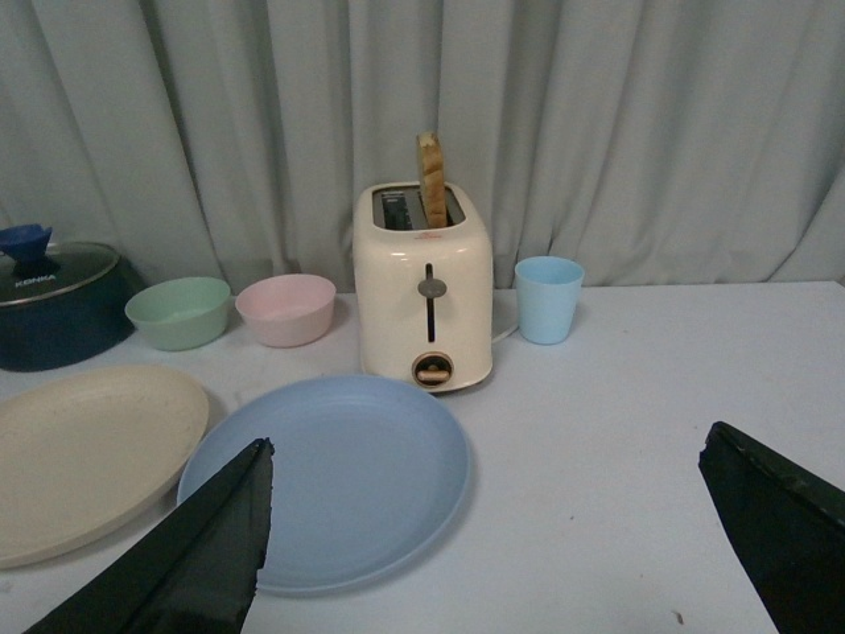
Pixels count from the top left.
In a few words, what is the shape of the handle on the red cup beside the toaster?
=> The cup is light blue, without a visible handle.
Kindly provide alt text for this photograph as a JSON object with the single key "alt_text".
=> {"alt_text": "A white table set with plates, bowls, a cup, a lidded pot and a cream toaster in front of a pale curtain, with dark gripper fingers at the edges."}
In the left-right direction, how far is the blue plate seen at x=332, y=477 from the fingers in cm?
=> left: 8.5
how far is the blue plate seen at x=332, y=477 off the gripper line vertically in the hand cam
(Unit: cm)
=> down: 26.0
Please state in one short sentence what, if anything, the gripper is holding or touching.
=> The gripper does not appear to be holding or touching anything.
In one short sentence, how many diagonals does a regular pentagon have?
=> A regular pentagon has five diagonals.
